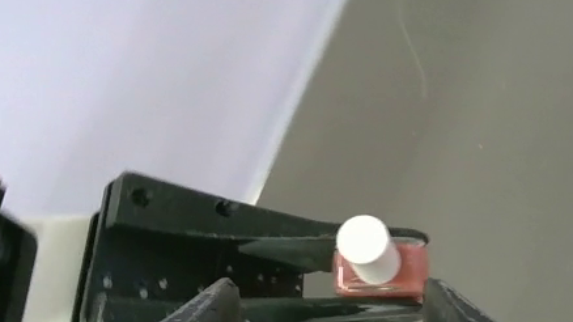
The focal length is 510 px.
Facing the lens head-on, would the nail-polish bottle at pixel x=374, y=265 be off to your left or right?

left

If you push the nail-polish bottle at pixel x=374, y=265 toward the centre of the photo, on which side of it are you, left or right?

right

